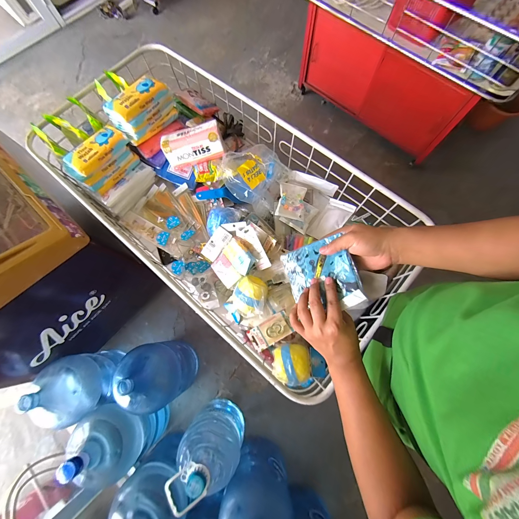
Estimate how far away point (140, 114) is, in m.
0.721
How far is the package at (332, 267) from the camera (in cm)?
42.5
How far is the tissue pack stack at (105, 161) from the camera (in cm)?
78.1
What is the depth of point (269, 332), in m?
0.693
